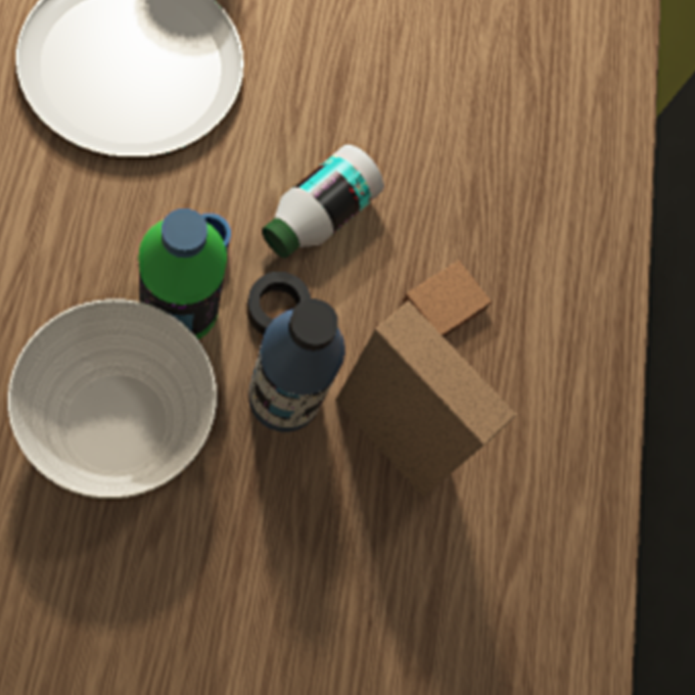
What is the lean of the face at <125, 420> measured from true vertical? about 90 deg
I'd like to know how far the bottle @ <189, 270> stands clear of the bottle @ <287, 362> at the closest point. about 4.9 cm
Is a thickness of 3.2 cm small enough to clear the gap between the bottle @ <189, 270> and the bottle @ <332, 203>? yes
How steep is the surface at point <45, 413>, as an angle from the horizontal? about 57 deg
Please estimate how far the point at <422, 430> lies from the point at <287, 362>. about 10.5 cm
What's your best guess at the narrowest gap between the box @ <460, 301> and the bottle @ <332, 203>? about 7.3 cm
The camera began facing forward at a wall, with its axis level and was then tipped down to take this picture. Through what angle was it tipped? about 68 deg
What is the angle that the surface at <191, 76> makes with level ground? about 0 deg
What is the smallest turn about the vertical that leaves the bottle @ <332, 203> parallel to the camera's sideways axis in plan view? about 45 deg
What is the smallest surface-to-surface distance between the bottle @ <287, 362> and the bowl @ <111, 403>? about 3.0 cm
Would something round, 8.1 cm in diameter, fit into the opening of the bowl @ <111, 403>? yes
